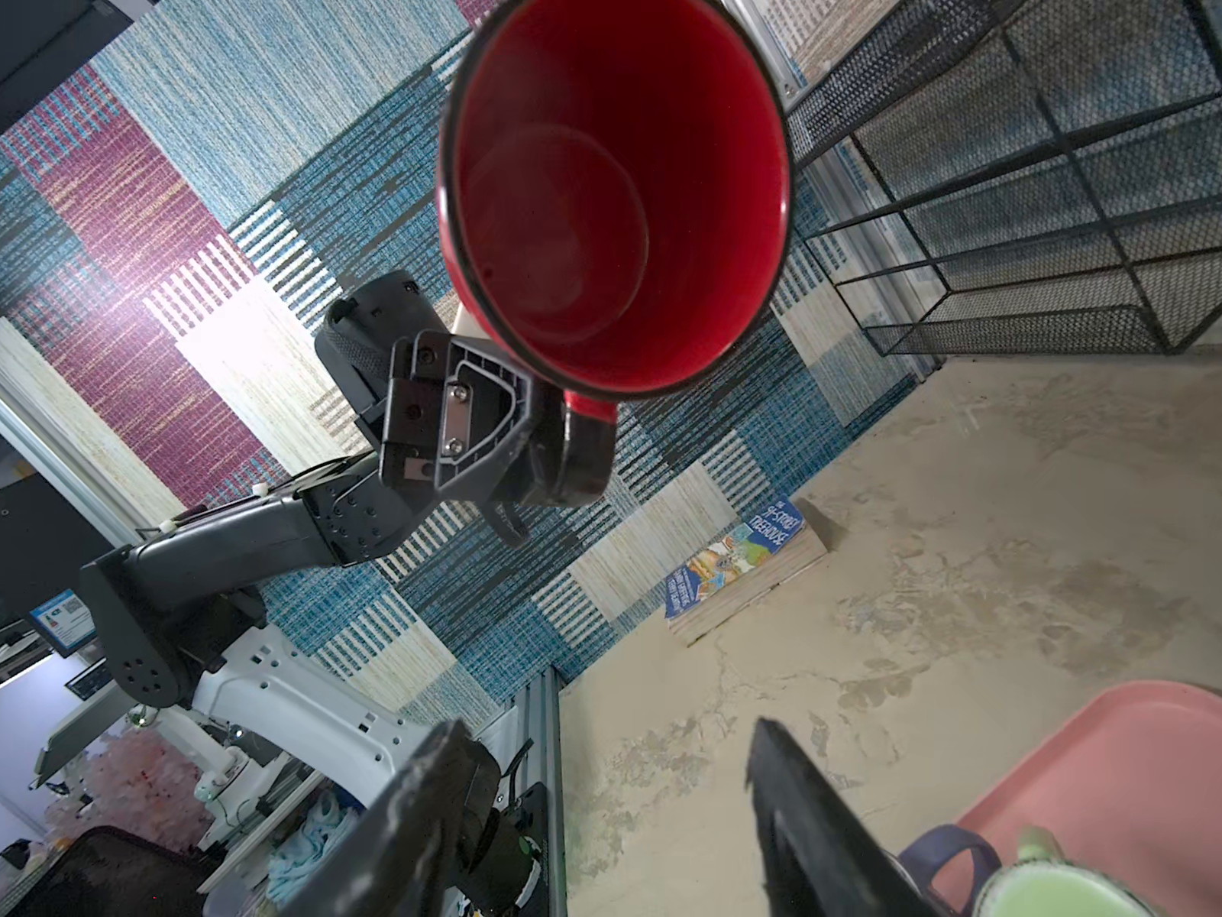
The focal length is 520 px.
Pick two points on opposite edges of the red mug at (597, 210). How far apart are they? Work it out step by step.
Real span ≈ 8.8 cm
Edges: (438, 210), (788, 210)
Apparent span = 788 - 438 = 350 px
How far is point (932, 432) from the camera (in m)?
0.621
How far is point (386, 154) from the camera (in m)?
0.661
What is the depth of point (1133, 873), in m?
0.242
